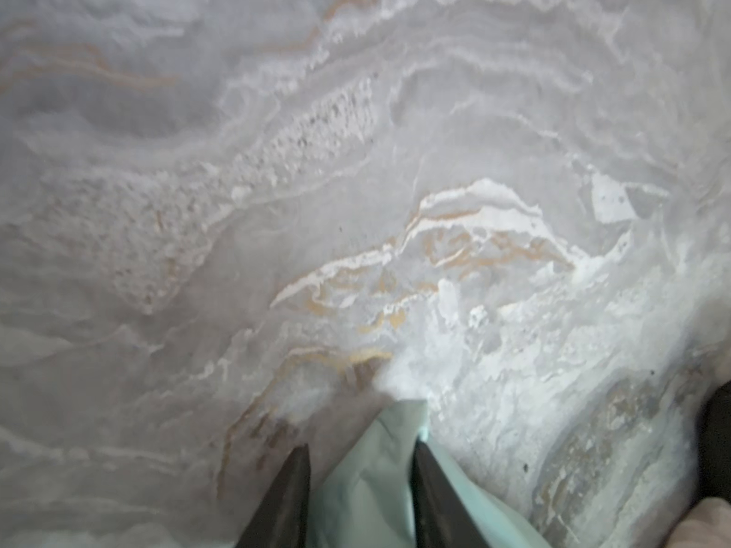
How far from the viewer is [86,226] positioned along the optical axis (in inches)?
2.79

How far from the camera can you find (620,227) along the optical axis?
0.149 meters

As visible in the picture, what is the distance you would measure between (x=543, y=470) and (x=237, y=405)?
0.453ft

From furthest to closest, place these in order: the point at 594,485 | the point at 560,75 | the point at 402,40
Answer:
the point at 594,485, the point at 560,75, the point at 402,40

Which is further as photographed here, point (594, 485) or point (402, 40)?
point (594, 485)

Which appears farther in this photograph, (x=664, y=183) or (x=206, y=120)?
(x=664, y=183)

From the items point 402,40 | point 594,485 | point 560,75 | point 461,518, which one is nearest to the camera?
point 461,518

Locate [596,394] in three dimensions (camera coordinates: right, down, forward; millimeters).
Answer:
(112, 55, 152)

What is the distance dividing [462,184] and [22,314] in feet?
0.411

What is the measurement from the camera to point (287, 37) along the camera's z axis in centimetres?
8.6

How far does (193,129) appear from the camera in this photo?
0.078 m

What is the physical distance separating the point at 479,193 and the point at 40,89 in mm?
122

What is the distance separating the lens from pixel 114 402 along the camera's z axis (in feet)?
0.247

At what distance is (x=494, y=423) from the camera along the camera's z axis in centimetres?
12.7

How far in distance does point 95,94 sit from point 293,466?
97 mm

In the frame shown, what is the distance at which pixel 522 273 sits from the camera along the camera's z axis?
127 mm

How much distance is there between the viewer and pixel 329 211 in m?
0.093

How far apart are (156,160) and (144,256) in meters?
0.022

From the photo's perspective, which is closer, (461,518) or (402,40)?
(461,518)

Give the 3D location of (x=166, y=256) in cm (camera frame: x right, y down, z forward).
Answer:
(-5.0, -0.4, 7.8)

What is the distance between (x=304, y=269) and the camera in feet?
0.301

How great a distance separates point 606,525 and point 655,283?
0.400ft

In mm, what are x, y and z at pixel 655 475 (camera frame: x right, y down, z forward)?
(167, 109, 180)
